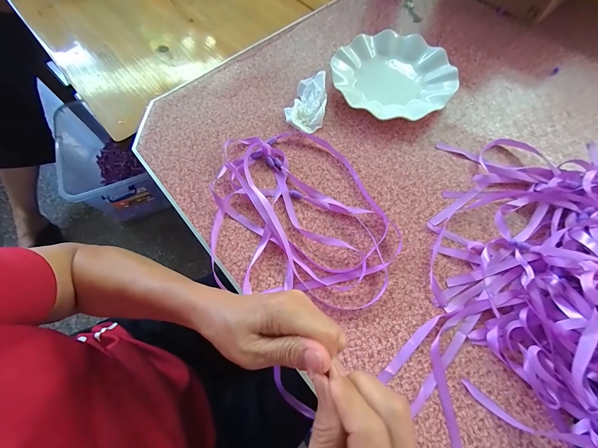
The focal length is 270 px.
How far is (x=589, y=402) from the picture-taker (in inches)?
9.36

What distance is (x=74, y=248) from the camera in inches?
12.53

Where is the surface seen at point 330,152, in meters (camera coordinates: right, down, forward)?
(0.046, -0.102, 0.392)

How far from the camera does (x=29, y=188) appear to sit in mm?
1233

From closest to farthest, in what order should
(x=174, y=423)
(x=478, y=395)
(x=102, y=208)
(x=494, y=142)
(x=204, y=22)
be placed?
(x=478, y=395) < (x=174, y=423) < (x=494, y=142) < (x=204, y=22) < (x=102, y=208)

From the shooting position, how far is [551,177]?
0.350m

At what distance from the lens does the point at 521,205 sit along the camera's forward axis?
13.55 inches

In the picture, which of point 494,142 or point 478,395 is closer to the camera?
point 478,395

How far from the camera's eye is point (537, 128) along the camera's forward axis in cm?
40.2

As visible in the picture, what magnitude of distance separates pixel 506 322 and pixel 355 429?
0.794 ft

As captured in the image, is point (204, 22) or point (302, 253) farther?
point (204, 22)

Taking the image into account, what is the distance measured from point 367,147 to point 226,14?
1.540 feet

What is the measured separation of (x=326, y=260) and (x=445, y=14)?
0.521 metres

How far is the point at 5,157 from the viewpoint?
38.99 inches

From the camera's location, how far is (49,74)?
1.124 m

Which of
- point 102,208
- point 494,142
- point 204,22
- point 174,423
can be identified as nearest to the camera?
point 174,423

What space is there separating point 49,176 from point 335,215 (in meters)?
1.459

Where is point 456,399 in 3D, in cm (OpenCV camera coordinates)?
(15.8, 17.6, 27.3)

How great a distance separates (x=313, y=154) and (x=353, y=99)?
0.333 feet

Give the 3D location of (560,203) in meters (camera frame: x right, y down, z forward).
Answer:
(0.321, -0.025, 0.334)

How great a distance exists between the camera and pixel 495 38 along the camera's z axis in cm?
47.3

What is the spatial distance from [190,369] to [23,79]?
1.370 meters

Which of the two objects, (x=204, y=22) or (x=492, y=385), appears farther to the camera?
(x=204, y=22)
